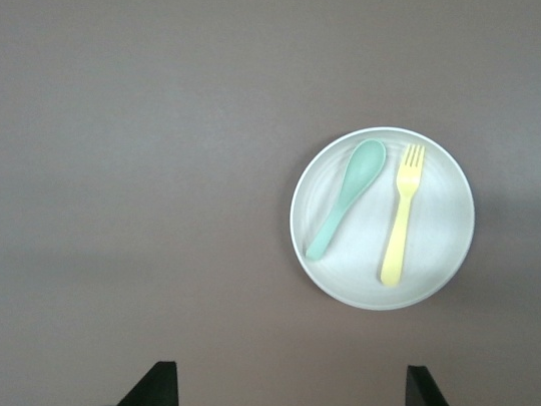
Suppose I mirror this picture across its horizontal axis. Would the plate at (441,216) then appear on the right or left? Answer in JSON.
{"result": "right"}
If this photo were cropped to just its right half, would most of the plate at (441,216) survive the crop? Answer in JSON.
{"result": "yes"}
